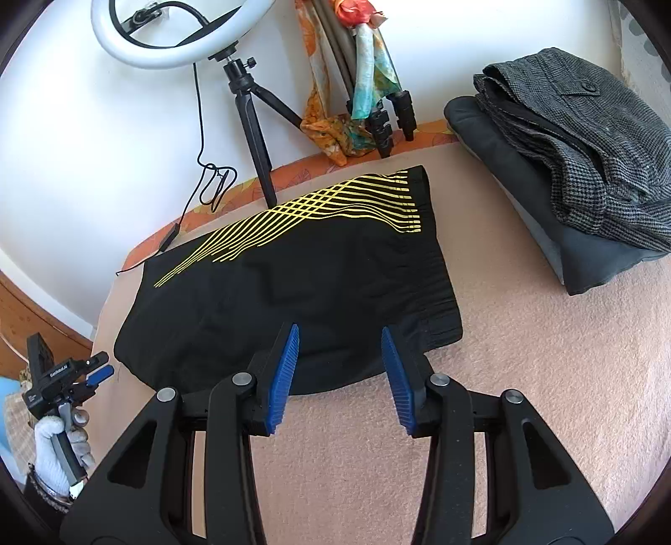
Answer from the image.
Input: I'd like the distance from the camera to the spot at pixel (390, 330).
Output: About 11.3cm.
Input: the depth at the spot at pixel (284, 192)?
Output: It's about 35.1cm away.
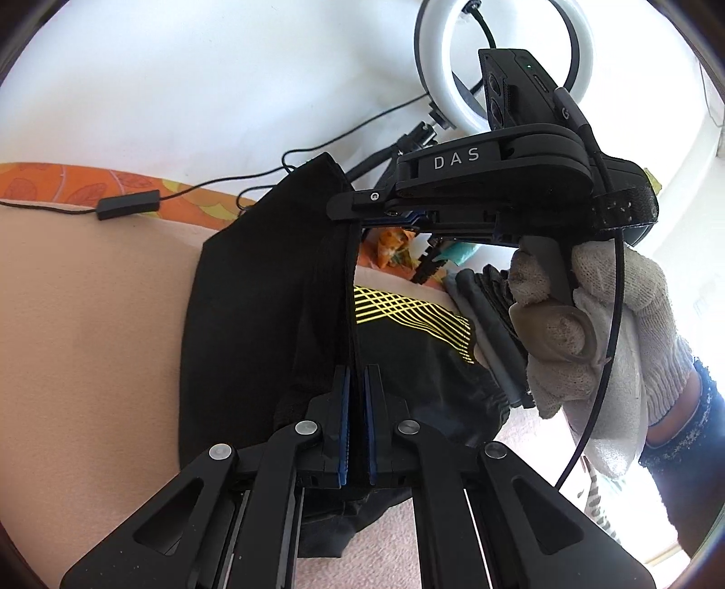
Input: I'd like the distance from the camera to the spot at pixel (439, 206).
Output: About 12.7cm.
Input: the depth at the spot at pixel (400, 78)?
Output: It's about 24.9cm away.
